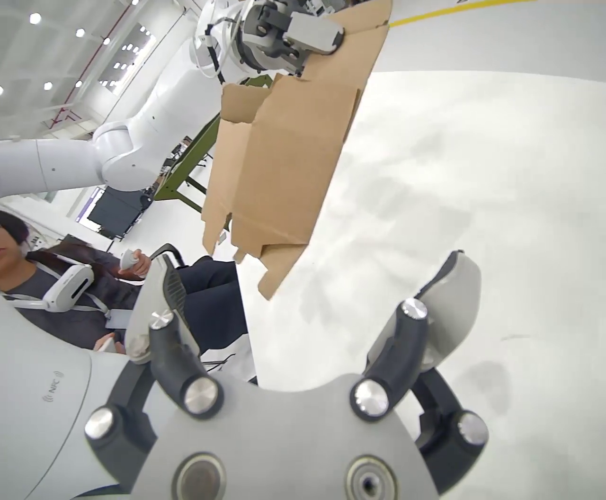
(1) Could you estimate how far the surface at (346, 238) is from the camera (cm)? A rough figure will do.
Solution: 37 centimeters
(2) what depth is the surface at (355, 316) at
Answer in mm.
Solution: 295 millimeters
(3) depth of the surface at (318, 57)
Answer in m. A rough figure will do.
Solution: 0.18 meters
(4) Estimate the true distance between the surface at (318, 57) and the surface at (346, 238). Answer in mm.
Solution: 251 millimeters
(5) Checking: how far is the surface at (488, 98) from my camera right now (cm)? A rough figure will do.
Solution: 30 centimeters
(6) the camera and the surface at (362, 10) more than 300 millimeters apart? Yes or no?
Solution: no
